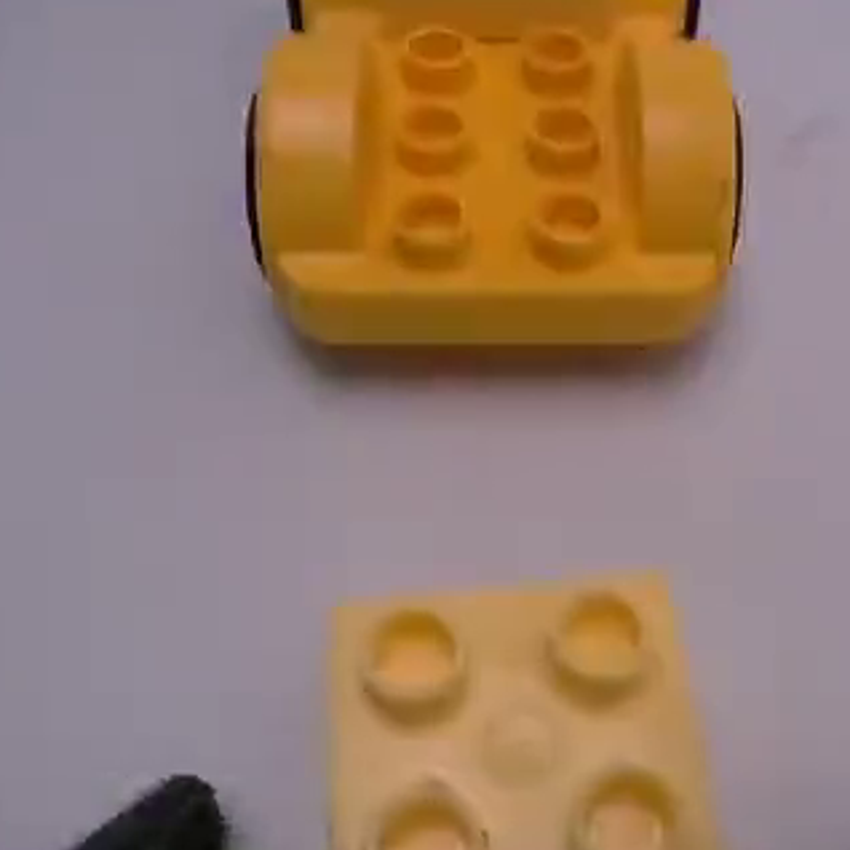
* **gripper opening for the yellow block at <458, 188>:** 0.056 m
* **camera depth of the yellow block at <458, 188>:** 0.128 m
